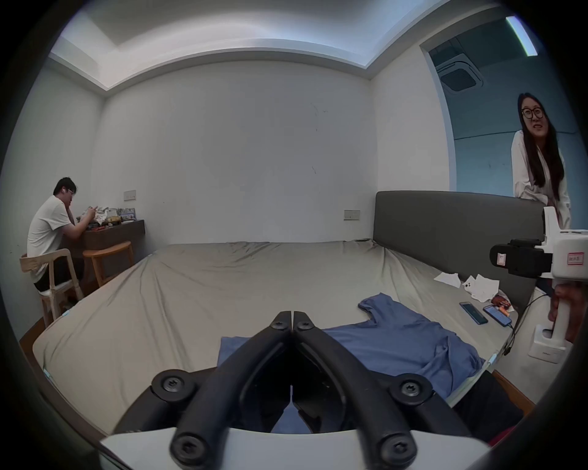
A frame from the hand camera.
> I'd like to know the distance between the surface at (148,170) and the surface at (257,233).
48.2 inches
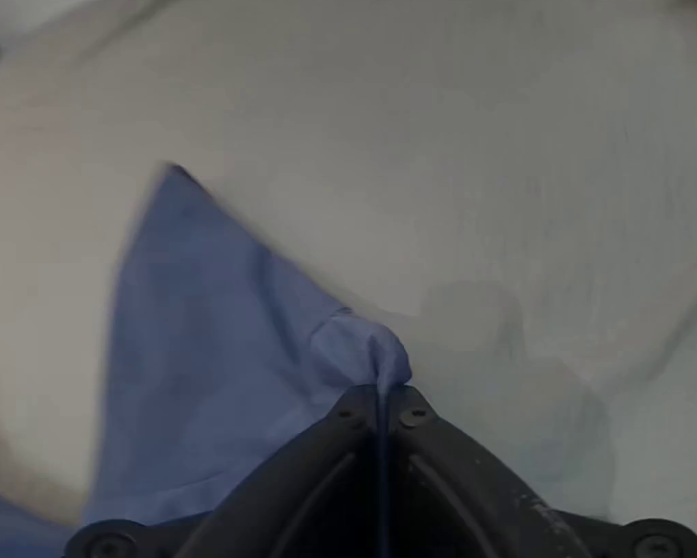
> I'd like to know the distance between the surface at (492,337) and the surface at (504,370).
0.8 inches
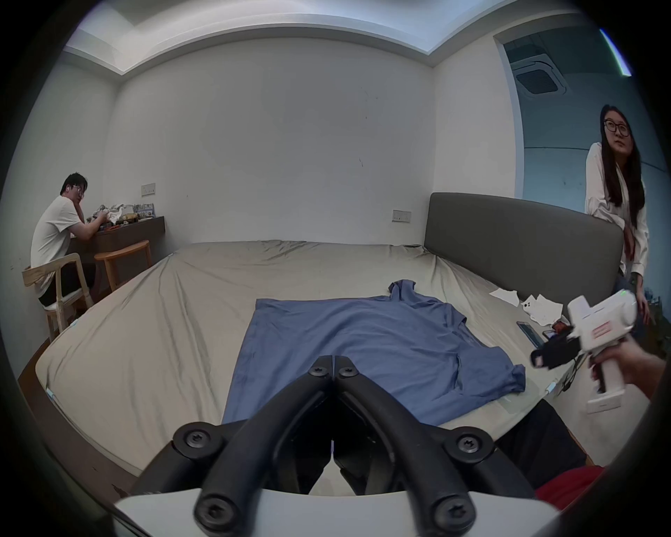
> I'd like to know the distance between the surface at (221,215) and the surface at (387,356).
57.7 inches
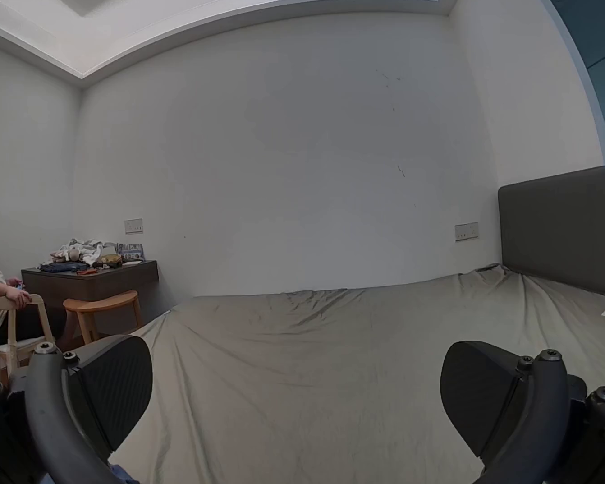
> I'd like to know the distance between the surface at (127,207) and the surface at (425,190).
78.2 inches
